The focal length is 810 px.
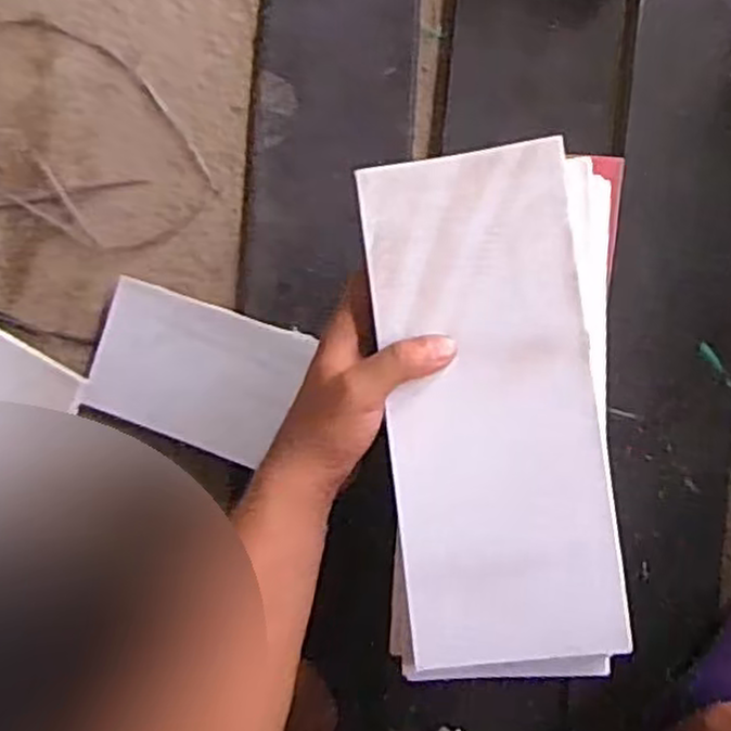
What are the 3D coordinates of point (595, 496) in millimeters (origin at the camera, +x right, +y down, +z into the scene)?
(126, 72, 423)

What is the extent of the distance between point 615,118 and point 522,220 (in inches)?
15.41

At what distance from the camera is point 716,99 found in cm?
77.1

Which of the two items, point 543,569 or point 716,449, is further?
point 716,449

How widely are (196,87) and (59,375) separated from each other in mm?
328

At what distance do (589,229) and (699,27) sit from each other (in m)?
0.471

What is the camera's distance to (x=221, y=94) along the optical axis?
0.893 m

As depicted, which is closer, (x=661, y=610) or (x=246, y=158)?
(x=661, y=610)

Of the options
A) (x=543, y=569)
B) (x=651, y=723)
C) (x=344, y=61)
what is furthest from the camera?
(x=344, y=61)

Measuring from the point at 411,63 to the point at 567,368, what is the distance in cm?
52.3

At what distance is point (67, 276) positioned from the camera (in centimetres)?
87.6

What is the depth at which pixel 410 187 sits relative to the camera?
1.540 ft

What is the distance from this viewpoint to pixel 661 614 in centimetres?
71.6

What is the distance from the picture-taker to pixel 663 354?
2.484ft

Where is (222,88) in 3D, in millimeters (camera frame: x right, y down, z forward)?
(-142, -288, 893)

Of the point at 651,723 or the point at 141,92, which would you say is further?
the point at 141,92

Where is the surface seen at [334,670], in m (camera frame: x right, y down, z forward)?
(-0.025, 0.281, 0.739)

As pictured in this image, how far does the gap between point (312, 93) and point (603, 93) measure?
11.55 inches

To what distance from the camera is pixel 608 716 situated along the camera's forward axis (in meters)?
0.705

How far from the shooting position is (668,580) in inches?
28.40

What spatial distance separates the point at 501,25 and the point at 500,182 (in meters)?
0.439

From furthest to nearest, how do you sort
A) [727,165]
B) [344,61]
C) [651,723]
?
[344,61] → [727,165] → [651,723]

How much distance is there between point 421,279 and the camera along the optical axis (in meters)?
0.468
